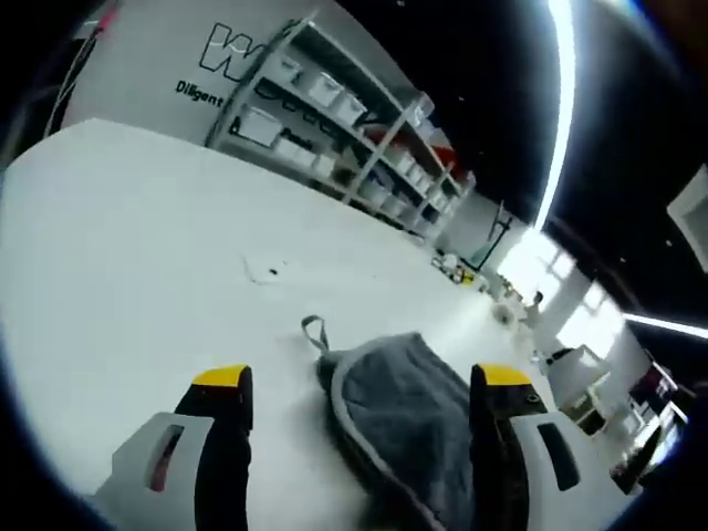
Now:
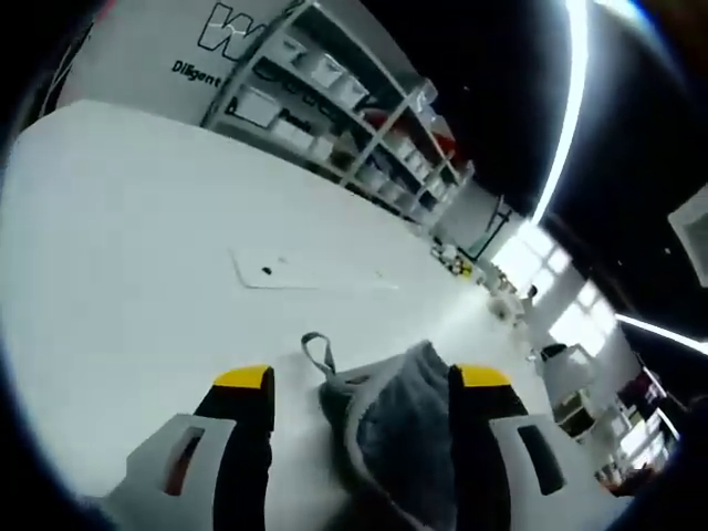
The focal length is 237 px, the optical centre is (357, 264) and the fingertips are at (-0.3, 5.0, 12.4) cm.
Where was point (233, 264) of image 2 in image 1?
[243, 265]
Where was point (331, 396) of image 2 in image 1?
[325, 368]
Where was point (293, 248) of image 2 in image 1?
[293, 252]
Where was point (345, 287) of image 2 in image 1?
[341, 284]
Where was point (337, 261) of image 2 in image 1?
[334, 263]
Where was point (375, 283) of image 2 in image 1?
[372, 283]
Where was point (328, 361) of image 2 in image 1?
[322, 338]
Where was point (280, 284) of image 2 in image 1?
[282, 280]
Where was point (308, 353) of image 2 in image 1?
[307, 334]
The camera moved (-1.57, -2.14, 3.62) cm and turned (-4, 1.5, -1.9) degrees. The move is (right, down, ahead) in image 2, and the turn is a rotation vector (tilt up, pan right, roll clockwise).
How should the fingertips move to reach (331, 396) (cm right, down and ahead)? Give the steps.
Match in image 1: (325, 368)
Lens distortion: too large to triangulate
Estimated depth ≈ 14.7 cm
Right of the camera ≈ -1.9 cm
Down from the camera ≈ 9.2 cm
From the fingertips = (right, down, depth) − fingertips = (-1.9, 9.2, 14.7) − (-0.3, 5.0, 12.4) = (-1.6, 4.2, 2.3) cm
Is that point where the fingertips would close? no
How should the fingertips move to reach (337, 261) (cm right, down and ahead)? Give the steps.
Match in image 1: (334, 263)
Lens distortion: too large to triangulate
Estimated depth ≈ 34.8 cm
Right of the camera = (x − centre x) × depth ÷ focal length = (337 − 357) × 34.8 ÷ 237 = -2.9 cm
Down from the camera = (y − centre y) × depth ÷ focal length = (261 − 264) × 34.8 ÷ 237 = -0.4 cm
From the fingertips = (right, down, depth) − fingertips = (-2.9, -0.4, 34.8) − (-0.3, 5.0, 12.4) = (-2.6, -5.4, 22.4) cm
Is that point where the fingertips would close? no
